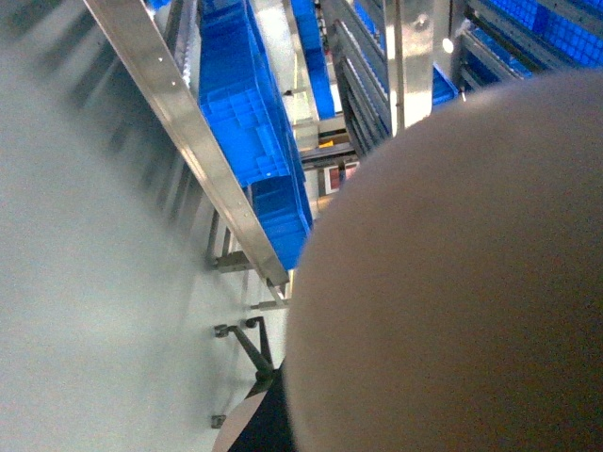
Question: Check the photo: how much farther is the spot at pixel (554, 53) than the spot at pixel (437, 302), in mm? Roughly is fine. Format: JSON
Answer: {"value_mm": 1090}

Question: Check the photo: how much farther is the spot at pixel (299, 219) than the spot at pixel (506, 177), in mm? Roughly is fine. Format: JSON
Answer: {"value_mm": 1224}

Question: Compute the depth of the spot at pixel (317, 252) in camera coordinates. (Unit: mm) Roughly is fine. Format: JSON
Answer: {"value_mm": 80}

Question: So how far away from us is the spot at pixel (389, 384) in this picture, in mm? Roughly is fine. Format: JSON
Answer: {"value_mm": 62}

